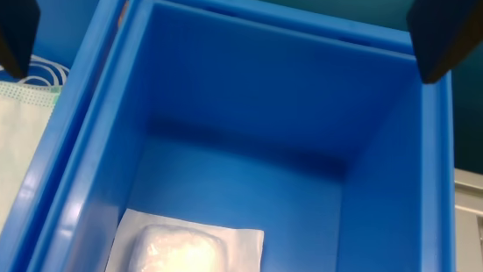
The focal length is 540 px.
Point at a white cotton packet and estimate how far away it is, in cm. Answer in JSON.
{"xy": [159, 251], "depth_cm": 29.1}
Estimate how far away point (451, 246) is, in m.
0.215
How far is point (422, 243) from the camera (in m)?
0.219
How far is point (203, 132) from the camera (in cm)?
36.3
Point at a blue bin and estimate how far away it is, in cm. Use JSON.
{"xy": [242, 113], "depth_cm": 33.6}
